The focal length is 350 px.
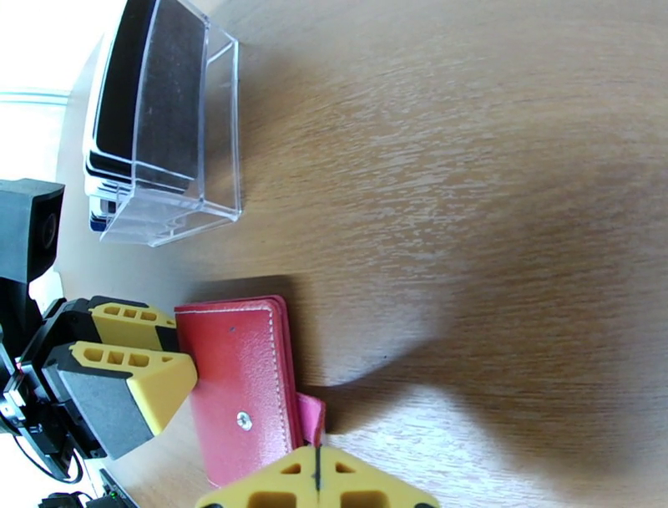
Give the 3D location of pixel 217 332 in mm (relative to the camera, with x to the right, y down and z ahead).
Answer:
(-49, 25, 147)

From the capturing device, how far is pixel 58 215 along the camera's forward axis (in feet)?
0.429

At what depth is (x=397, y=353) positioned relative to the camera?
0.390ft

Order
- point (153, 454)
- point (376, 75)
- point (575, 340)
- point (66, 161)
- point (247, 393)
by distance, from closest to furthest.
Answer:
point (575, 340) < point (376, 75) < point (247, 393) < point (153, 454) < point (66, 161)

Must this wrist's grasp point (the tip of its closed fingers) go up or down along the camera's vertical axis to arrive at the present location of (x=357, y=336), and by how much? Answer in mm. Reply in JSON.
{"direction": "up", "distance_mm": 27}

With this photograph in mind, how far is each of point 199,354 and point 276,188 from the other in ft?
0.281

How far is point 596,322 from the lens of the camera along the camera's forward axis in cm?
8.0

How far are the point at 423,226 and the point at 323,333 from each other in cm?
5.7

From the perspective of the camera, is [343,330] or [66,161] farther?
[66,161]

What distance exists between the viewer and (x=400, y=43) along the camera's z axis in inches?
4.17

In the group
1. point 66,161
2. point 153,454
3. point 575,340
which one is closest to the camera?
point 575,340

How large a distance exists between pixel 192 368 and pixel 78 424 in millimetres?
71

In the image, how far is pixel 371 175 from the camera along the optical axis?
120 mm

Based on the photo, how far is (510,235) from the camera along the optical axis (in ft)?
0.312

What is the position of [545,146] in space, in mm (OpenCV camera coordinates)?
(65, -39, 85)

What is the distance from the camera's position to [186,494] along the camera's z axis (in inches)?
9.07

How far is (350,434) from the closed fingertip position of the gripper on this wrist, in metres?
0.045

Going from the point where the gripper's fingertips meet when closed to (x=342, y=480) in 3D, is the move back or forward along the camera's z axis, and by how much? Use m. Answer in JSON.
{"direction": "back", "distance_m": 0.021}

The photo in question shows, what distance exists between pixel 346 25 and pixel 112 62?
9.3cm

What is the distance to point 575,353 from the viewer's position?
83 mm

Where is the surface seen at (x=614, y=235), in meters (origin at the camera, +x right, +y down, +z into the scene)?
(0.083, -0.012, 0.075)

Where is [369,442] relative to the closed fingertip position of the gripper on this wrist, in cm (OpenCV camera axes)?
(1.3, 1.6, 3.6)

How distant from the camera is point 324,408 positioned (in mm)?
133

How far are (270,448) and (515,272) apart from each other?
11.8 cm

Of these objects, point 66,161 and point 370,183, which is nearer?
point 370,183

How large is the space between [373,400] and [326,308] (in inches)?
1.56

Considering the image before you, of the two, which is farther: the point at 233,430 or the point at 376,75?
the point at 233,430
